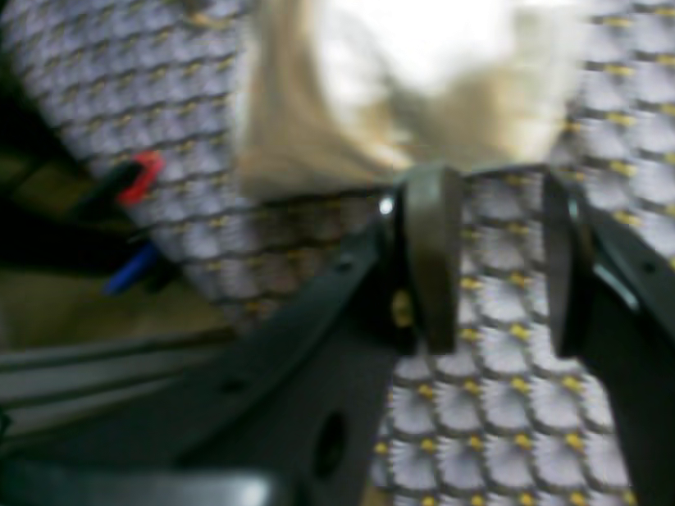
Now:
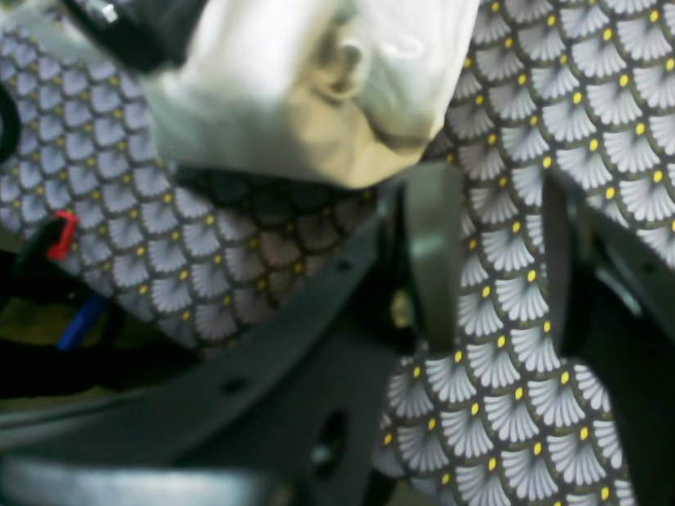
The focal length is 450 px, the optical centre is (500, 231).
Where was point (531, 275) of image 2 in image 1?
hidden
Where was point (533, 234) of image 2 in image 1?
hidden
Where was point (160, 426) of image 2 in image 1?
on the gripper
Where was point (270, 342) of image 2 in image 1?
on the gripper
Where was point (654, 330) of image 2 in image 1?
on the gripper
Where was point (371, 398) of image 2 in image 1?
on the gripper
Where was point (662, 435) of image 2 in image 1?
on the gripper
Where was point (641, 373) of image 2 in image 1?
on the gripper
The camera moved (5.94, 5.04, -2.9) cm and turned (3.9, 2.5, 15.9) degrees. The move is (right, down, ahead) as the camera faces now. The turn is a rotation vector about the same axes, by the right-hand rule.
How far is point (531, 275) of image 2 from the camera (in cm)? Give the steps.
Same point in image 1: hidden, so can't triangulate
Depth ~ 24.5 cm
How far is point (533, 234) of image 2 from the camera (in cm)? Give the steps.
Same point in image 1: hidden, so can't triangulate
Depth ~ 24.8 cm
